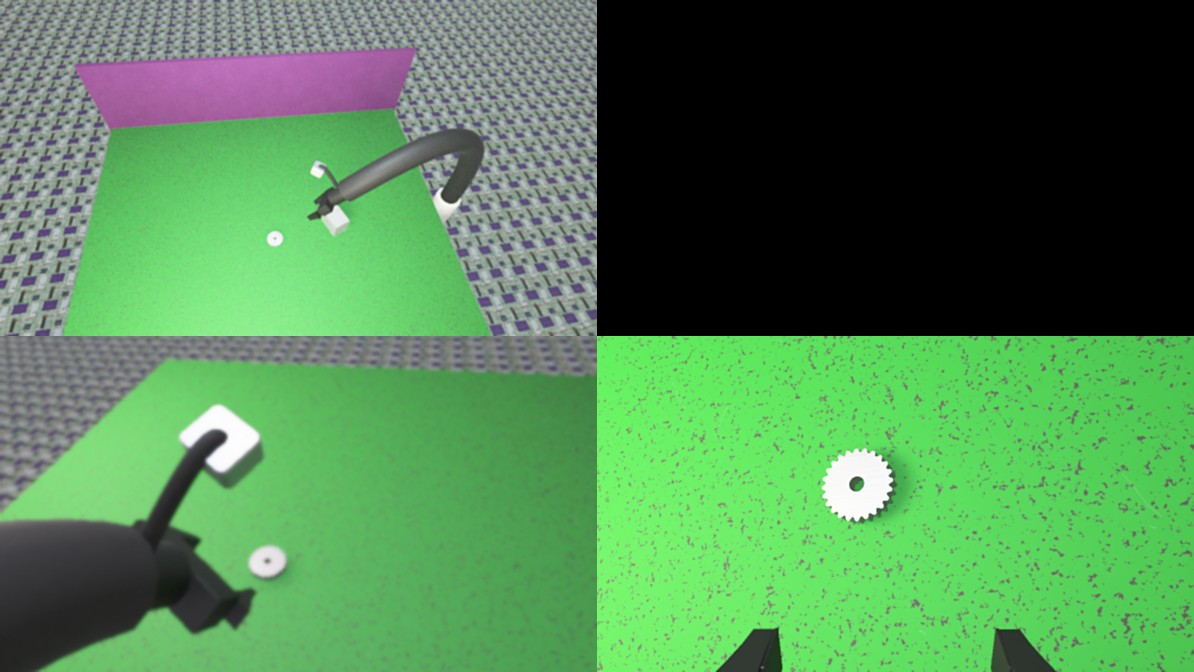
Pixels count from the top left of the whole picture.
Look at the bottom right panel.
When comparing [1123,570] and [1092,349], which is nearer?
[1123,570]

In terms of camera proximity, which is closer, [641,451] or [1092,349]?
[1092,349]

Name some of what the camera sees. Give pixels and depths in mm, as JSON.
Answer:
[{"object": "gear", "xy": [871, 491], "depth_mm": 322}]

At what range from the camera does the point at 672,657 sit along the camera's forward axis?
0.348 m

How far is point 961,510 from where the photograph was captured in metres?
0.314

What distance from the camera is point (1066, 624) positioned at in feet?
0.916

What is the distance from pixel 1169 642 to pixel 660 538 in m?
0.382

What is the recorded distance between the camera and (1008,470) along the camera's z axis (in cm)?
31.1

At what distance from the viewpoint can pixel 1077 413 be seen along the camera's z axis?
307mm

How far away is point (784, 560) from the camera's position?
0.341 meters

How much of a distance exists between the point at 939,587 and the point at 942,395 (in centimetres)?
14.3

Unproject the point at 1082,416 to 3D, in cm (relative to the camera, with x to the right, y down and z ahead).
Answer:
(12.8, -6.0, 30.6)

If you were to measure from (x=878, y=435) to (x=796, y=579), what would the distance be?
126mm

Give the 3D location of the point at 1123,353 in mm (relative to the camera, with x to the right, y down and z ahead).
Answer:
(158, -104, 309)

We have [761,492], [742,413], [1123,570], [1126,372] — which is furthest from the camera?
[742,413]

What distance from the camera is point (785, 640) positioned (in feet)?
1.070

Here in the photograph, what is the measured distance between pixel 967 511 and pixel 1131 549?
0.105 meters

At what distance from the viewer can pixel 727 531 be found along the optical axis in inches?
14.22
